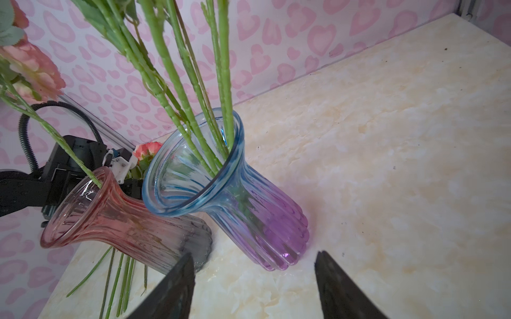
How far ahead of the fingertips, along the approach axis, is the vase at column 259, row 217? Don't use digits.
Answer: eight centimetres
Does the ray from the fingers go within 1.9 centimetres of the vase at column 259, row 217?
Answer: no
